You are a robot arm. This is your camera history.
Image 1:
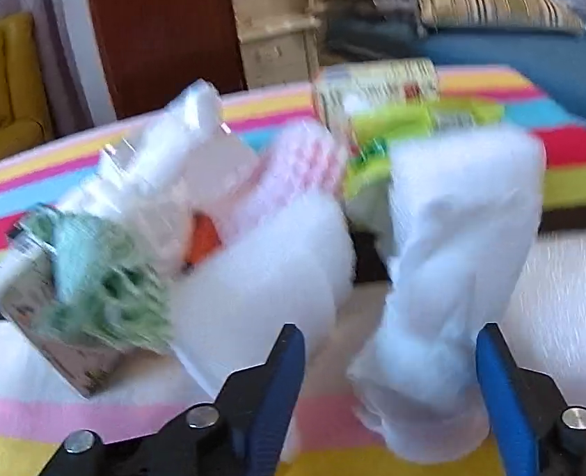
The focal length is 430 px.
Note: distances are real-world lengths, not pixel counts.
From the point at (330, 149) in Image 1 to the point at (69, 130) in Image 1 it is 180.3 cm.
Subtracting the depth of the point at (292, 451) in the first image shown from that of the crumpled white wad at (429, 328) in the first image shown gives -3.1 cm.
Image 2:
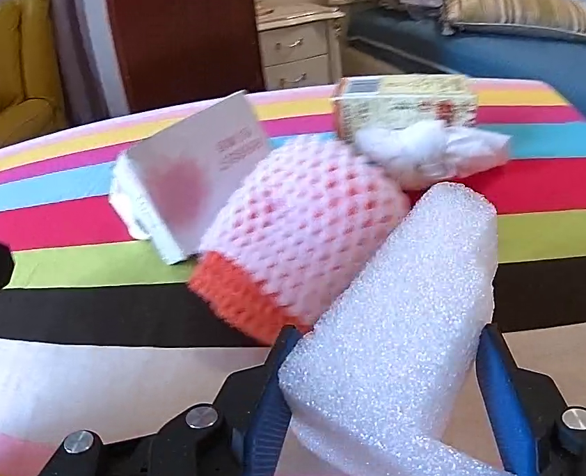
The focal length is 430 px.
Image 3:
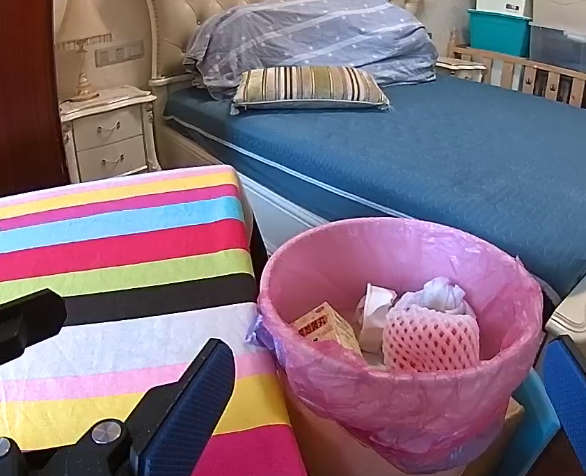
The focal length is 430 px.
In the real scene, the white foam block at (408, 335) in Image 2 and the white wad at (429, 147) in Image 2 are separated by 17.2 cm, point to point.
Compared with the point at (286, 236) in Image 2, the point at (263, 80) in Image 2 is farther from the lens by 60.2 cm.
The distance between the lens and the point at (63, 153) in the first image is 50.5 cm.
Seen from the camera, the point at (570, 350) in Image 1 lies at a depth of 9.7 cm.
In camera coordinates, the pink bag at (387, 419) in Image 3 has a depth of 25.5 cm.
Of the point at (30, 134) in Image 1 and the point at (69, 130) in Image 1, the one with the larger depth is the point at (69, 130) in Image 1.
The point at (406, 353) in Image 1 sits 11.8 cm from the camera.
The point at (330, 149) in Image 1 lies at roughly 20.8 cm from the camera.
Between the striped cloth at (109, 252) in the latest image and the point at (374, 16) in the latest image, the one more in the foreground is the striped cloth at (109, 252) in the latest image.
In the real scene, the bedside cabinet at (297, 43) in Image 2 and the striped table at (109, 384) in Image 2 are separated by 159.3 cm, point to point.
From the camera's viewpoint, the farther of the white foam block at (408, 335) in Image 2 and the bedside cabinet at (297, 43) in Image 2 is the bedside cabinet.
